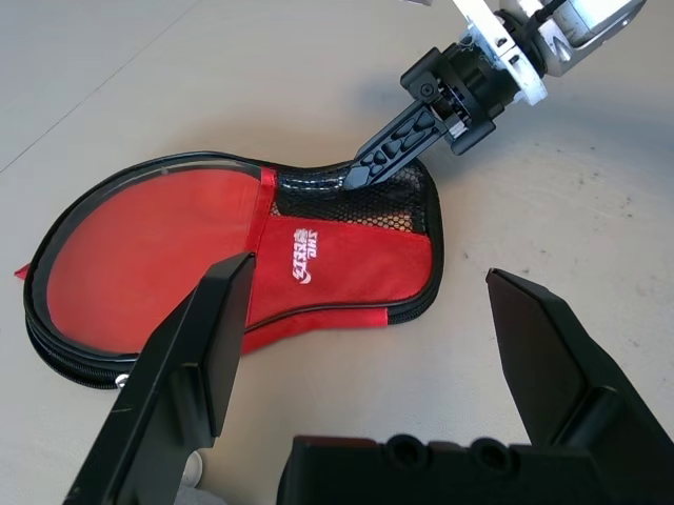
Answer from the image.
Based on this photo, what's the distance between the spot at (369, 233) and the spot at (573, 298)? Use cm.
13.4 centimetres
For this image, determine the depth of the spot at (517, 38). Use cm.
22.9 centimetres
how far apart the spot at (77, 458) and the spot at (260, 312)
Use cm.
13.1 centimetres
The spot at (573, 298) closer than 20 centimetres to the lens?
no
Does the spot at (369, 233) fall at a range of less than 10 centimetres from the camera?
no
